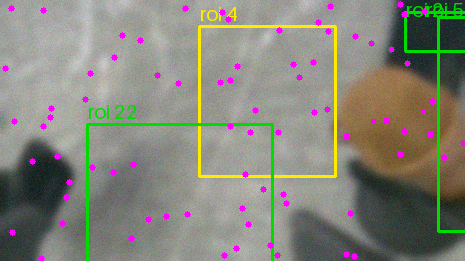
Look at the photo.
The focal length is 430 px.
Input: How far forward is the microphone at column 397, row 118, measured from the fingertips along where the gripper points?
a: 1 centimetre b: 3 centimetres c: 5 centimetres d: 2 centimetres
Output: c
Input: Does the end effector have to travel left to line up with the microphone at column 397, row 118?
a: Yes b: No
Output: b
